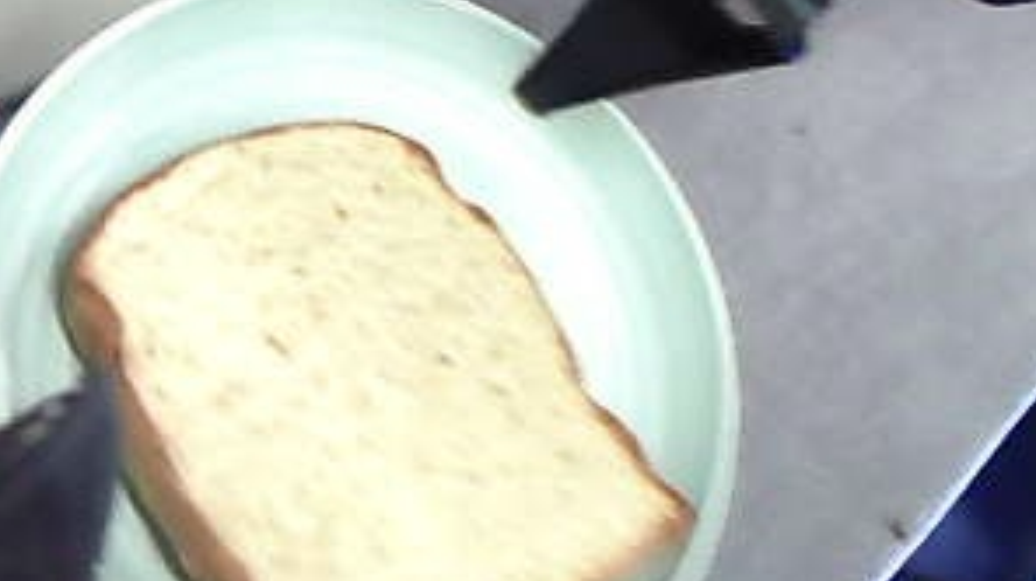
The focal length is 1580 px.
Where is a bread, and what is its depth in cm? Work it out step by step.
Pixel: (379, 467)
Edges: (164, 538), (534, 285)
Span in the image = √((534 − 164)² + (538 − 285)²) = 448 px
Actual span ≈ 12.2 cm
Depth = focal length × actual span / span in the image = 1580 × 12.2 / 448 = 43.0 cm
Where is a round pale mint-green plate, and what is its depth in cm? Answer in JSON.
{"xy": [246, 54], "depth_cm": 48.1}
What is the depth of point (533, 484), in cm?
42.6
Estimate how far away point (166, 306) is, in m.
0.425
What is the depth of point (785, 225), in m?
0.579
